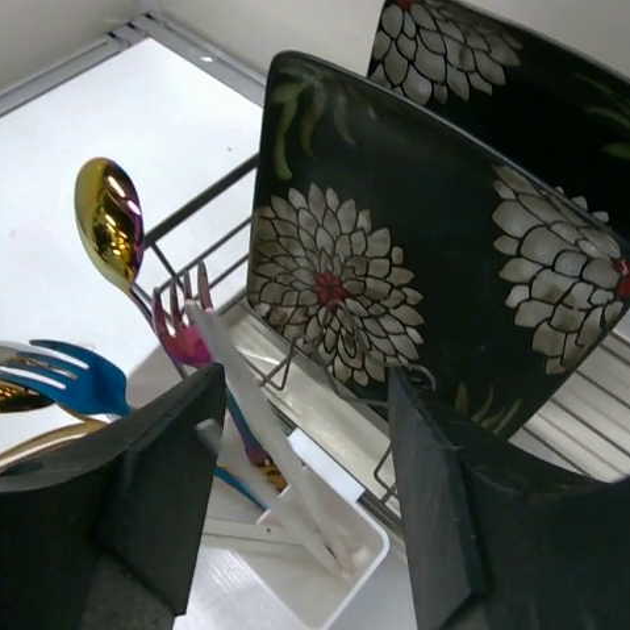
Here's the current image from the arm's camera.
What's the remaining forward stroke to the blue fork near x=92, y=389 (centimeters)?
2.3
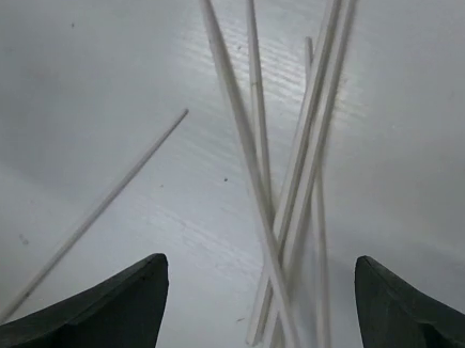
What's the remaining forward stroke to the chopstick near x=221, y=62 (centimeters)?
13.3
